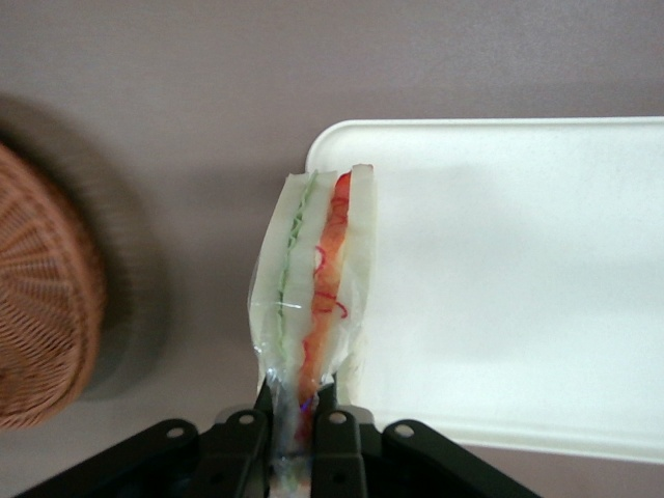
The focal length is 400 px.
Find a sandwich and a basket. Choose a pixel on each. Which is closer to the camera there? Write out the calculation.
Sandwich: at (310, 291), depth ≈ 14.0 cm
Basket: at (43, 301), depth ≈ 36.2 cm
Compare the depths: 14.0 < 36.2
Closer to the camera: sandwich
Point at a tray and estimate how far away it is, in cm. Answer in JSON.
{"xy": [519, 291], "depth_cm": 30.1}
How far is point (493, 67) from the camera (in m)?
0.256
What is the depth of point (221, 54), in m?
0.279
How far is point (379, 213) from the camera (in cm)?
29.7
